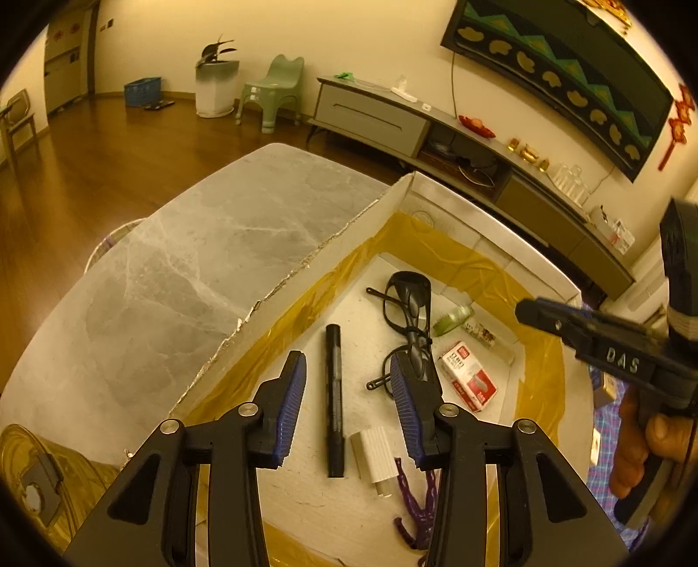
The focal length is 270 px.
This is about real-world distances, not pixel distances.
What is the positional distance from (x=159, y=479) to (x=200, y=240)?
28.8 centimetres

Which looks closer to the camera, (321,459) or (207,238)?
(321,459)

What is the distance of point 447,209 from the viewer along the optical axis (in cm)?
24.0

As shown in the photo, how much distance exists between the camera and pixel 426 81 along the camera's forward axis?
118.0cm

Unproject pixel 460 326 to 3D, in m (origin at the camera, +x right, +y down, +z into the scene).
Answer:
(0.134, 0.044, 0.291)

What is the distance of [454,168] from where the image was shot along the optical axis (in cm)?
126.0

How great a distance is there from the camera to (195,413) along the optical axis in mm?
103

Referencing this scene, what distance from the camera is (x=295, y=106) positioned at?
1530mm

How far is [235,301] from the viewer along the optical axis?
248 millimetres

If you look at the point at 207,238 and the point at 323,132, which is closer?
the point at 207,238

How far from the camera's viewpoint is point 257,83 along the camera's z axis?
1.279 m

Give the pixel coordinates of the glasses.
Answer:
(408, 314)

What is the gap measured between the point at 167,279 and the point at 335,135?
1753 mm

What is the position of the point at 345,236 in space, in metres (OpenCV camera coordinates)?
(0.000, -0.033, 0.163)

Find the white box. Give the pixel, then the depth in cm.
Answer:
(305,266), 13.2 cm

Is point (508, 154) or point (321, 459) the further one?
point (508, 154)

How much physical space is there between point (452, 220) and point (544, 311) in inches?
5.29

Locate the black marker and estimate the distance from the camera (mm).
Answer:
(334, 393), 209 mm

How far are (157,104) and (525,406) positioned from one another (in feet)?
10.159

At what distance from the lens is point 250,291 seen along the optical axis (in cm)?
25.9
